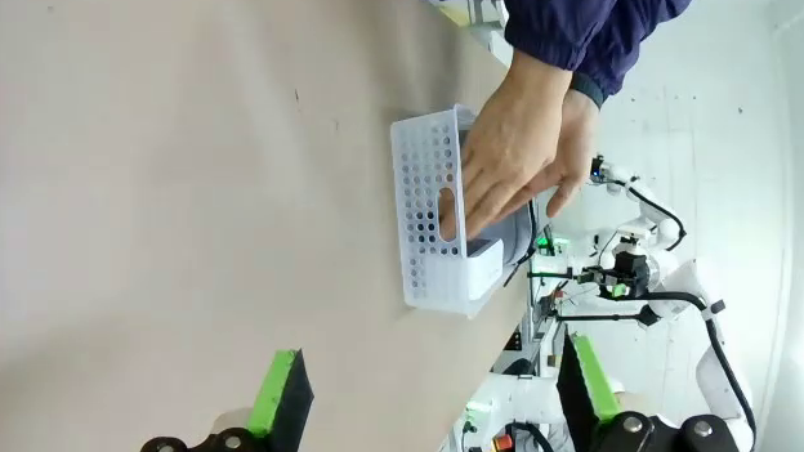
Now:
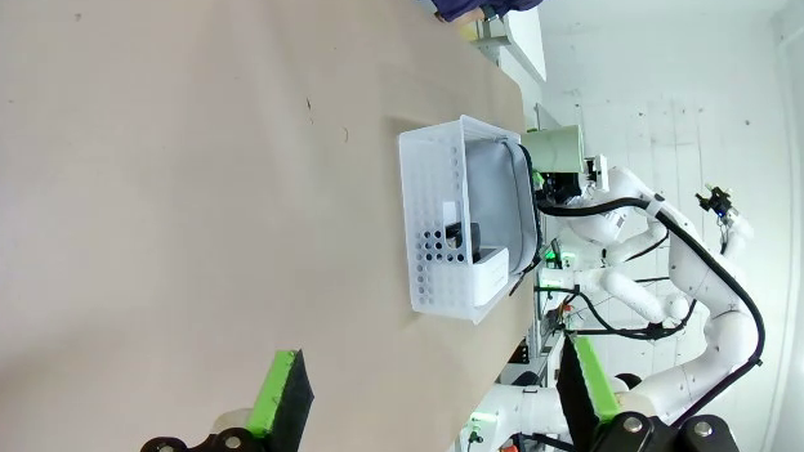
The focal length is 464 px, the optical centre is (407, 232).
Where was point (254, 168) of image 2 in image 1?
[240, 164]
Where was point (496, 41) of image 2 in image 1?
[488, 26]
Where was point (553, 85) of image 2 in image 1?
hidden
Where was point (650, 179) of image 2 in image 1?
[641, 165]
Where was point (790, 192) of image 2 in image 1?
[783, 180]
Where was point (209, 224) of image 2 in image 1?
[193, 225]
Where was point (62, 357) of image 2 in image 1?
[43, 371]
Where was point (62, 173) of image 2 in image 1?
[36, 177]
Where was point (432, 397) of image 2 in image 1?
[426, 392]
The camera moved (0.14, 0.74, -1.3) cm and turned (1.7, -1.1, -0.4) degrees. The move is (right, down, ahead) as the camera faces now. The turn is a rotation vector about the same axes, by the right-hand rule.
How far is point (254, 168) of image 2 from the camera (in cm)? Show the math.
Match in image 1: (240, 164)
Lens distortion: too large to triangulate
Depth by eye ≈ 29.7 cm
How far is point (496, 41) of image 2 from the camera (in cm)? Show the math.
Match in image 1: (488, 26)
Lens distortion: too large to triangulate
Depth by eye ≈ 134.9 cm
